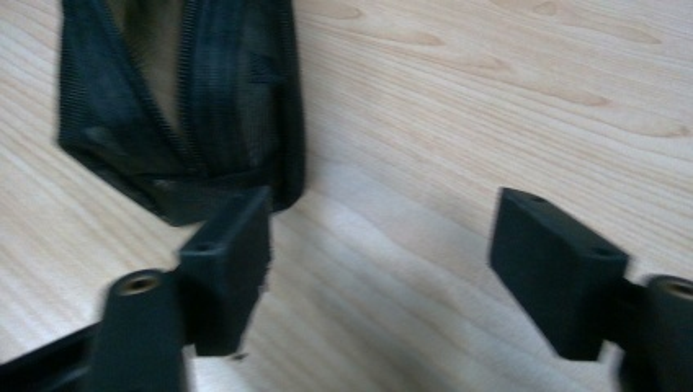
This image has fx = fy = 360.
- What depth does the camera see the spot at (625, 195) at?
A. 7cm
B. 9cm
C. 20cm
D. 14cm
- D
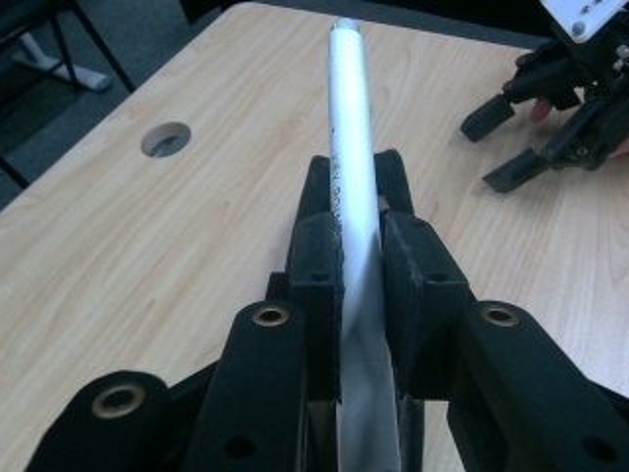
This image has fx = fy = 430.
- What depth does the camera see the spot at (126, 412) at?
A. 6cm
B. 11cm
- A
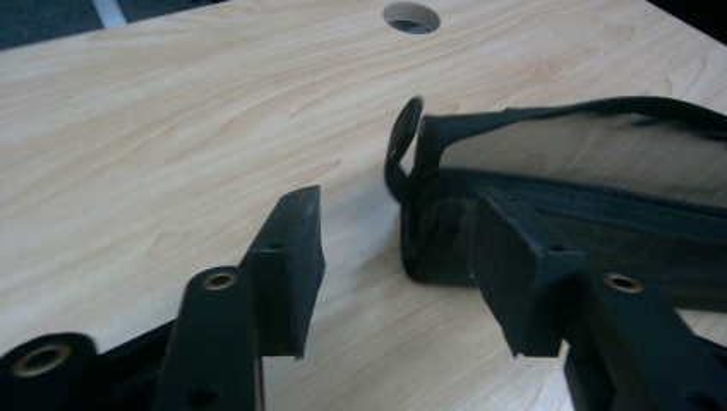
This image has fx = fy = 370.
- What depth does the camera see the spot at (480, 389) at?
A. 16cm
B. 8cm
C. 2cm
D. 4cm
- A
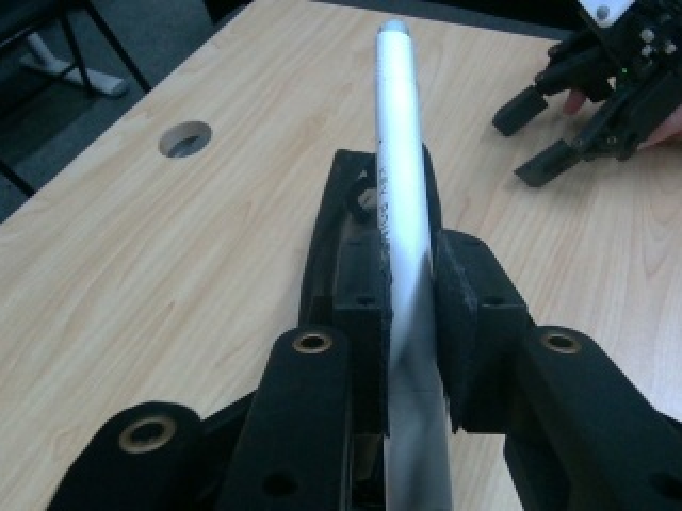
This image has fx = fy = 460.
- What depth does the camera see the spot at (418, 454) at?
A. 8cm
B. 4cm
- A
